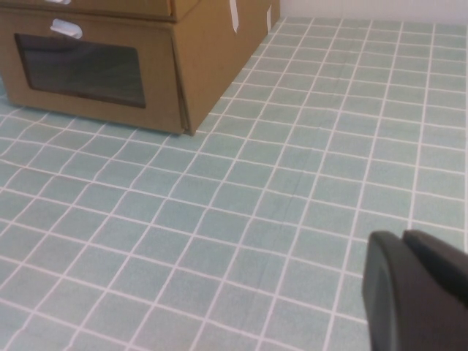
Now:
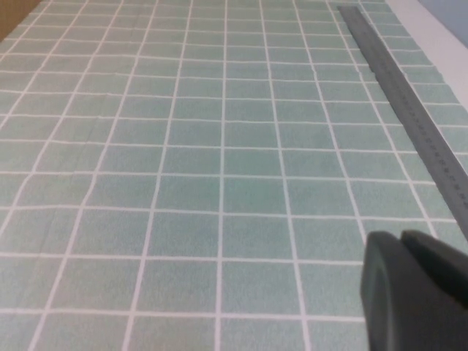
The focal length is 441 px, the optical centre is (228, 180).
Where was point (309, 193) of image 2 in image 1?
out of view
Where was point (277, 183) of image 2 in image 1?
hidden
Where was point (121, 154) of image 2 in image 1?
[319, 212]
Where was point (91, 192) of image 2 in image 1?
[295, 244]
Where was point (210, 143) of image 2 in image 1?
[398, 214]
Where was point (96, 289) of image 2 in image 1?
[296, 330]
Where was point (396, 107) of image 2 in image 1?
out of view
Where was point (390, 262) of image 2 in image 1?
on the gripper
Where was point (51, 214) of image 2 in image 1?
[266, 257]
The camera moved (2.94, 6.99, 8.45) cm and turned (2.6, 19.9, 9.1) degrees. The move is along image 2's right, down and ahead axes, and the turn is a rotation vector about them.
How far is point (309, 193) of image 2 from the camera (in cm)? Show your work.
Match in image 1: out of view, so can't triangulate
Estimated depth ≈ 33.0 cm
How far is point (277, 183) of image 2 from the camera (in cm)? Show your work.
Match in image 1: hidden, so can't triangulate
Estimated depth ≈ 33.8 cm
